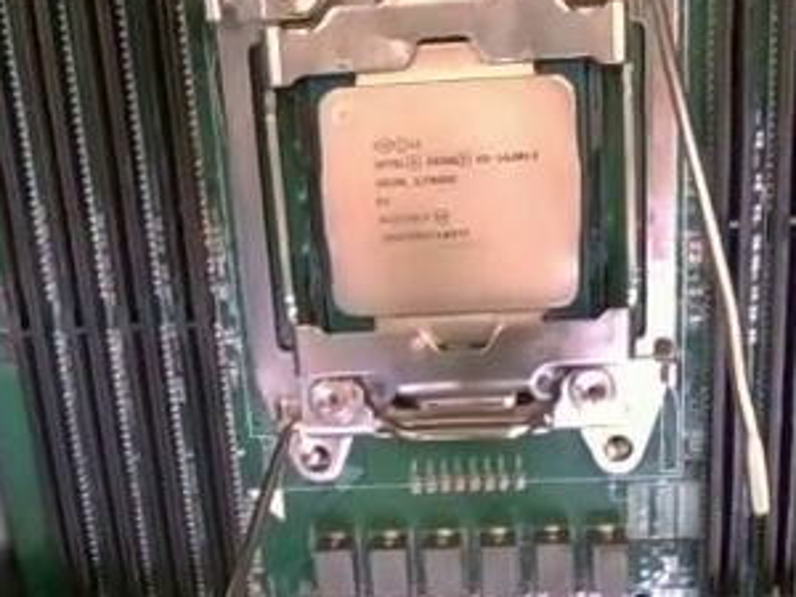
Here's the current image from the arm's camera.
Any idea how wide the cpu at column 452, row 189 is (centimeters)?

approx. 4.3 cm

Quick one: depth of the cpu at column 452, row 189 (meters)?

approx. 0.174 m

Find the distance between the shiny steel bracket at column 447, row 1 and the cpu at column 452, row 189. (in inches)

approx. 1.2 in

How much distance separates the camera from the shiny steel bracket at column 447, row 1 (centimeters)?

approx. 16.6 cm

